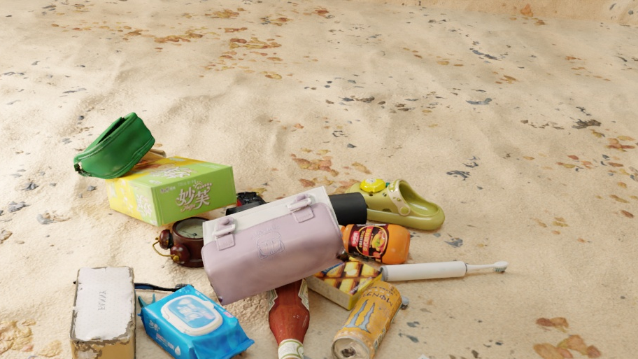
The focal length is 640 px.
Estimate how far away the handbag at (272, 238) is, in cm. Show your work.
Edge pixels: (203, 266), (337, 221)
Actual size parallel to the image plane: about 20.7 cm
Size in the image = sqrt((337 - 203)^2 + (266 - 221)^2) = 141 px
Depth = focal length * actual size / size in the image = 640 * 20.7 / 141 = 94.0 cm
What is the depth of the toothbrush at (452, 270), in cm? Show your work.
Edge pixels: (381, 274), (507, 266)
Actual size parallel to the image plane: about 20.7 cm
Size in the image = sqrt((507 - 381)^2 + (274 - 266)^2) = 126 px
Depth = focal length * actual size / size in the image = 640 * 20.7 / 126 = 105.1 cm
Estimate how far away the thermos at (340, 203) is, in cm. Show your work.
Edge pixels: (225, 214), (367, 206)
Actual size parallel to the image plane: about 24.5 cm
Size in the image = sqrt((367 - 225)^2 + (214 - 206)^2) = 142 px
Depth = focal length * actual size / size in the image = 640 * 24.5 / 142 = 110.4 cm
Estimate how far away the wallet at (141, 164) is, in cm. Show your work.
Edge pixels: (106, 178), (163, 150)
Actual size parallel to the image plane: about 12.0 cm
Size in the image = sqrt((163 - 106)^2 + (178 - 150)^2) = 64 px
Depth = focal length * actual size / size in the image = 640 * 12.0 / 64 = 120.0 cm
